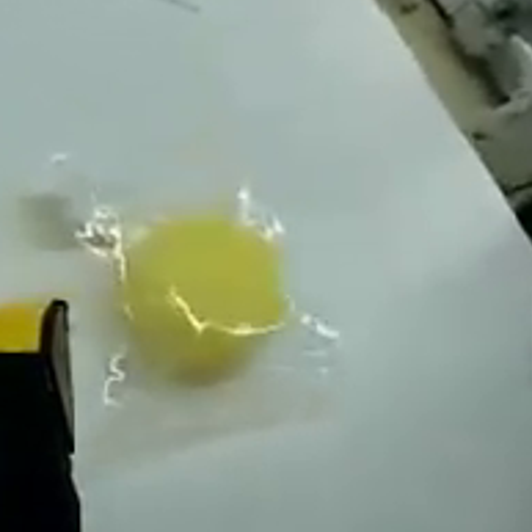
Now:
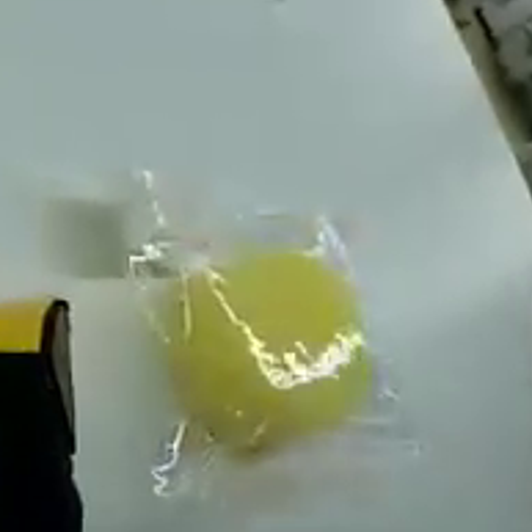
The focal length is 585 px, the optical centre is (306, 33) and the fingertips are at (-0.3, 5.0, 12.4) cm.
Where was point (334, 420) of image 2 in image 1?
[270, 353]
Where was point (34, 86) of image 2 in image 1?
out of view
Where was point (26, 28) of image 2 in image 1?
out of view
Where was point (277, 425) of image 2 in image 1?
[213, 357]
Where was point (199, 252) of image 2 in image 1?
[136, 224]
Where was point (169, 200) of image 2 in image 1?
[108, 186]
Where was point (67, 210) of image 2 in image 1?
[30, 203]
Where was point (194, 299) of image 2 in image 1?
[130, 259]
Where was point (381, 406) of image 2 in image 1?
[318, 343]
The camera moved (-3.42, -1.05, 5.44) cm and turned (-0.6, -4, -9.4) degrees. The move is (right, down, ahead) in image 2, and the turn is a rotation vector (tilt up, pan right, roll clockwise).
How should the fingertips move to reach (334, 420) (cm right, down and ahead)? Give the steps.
In image 1: (270, 353)
Lens distortion: too large to triangulate
Estimated depth: about 17.9 cm
Right of the camera: about 1.0 cm
Down from the camera: about 14.1 cm
Offset = (right, down, depth) - fingertips = (1.0, 14.1, 17.9) - (-0.3, 5.0, 12.4) = (1.3, 9.1, 5.5) cm
Would closing now pinch that exact spot? no
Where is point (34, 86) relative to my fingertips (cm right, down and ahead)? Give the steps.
In image 1: out of view, so can't triangulate
Estimated depth: about 21.4 cm
Right of the camera: about -10.8 cm
Down from the camera: about 2.1 cm
Offset = (right, down, depth) - fingertips = (-10.8, 2.1, 21.4) - (-0.3, 5.0, 12.4) = (-10.5, -2.9, 9.0) cm
Would closing now pinch that exact spot? no
